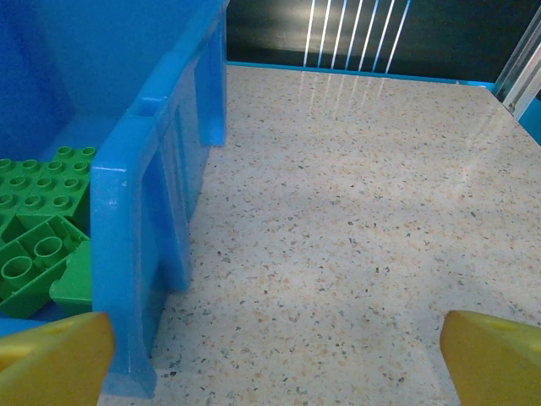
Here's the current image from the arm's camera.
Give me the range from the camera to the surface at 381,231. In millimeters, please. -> 231 millimetres
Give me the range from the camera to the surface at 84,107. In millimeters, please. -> 283 millimetres
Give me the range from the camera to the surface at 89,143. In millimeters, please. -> 266 millimetres
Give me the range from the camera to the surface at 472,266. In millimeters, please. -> 215 millimetres
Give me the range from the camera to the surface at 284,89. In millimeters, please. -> 365 millimetres
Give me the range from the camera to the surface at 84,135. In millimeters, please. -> 272 millimetres
